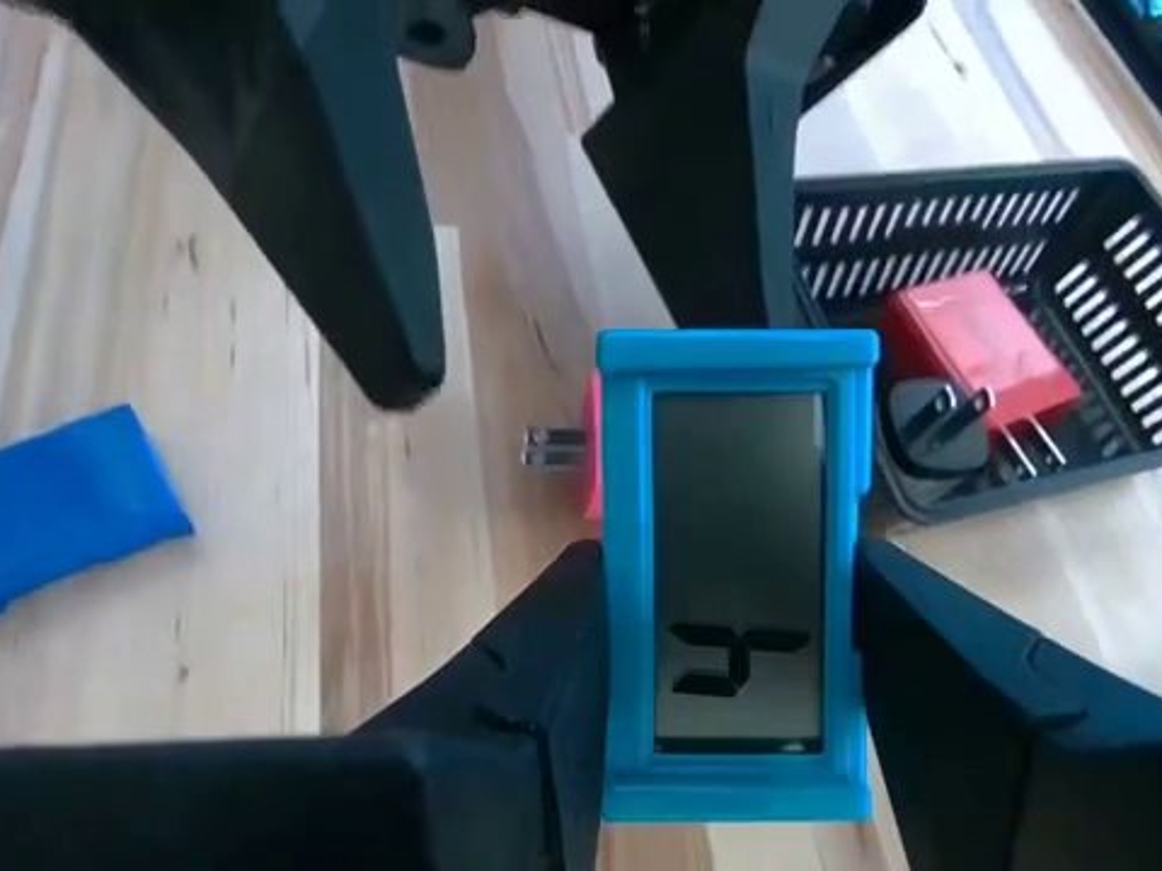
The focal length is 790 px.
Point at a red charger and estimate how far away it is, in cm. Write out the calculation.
Location: (957, 335)
Edges: (913, 288), (1017, 421)
Apparent span = sqrt((1017 - 913)^2 + (421 - 288)^2) = 169 px
Physical span ≈ 5.5 cm
Distance from the camera = focal length * physical span / apparent span = 790 * 5.5 / 169 = 25.7 cm
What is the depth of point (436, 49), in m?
0.142
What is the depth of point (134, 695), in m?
0.181
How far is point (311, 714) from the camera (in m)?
0.187
